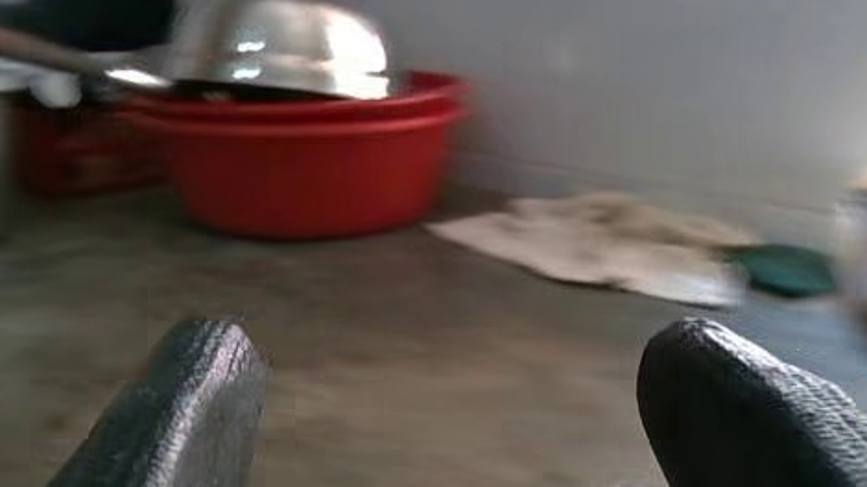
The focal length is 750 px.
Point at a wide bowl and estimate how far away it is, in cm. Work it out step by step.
Position in the image: (262, 41)
Endpoints: (176, 32), (389, 54)
Span in pixels = √((389 - 176)² + (54 - 32)²) = 214 px
Real span ≈ 17.1 cm
Distance from the camera = focal length · real span / span in pixels = 750 · 17.1 / 214 = 59.9 cm
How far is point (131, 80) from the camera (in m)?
0.516
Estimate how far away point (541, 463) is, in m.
0.296
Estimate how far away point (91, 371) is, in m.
0.368
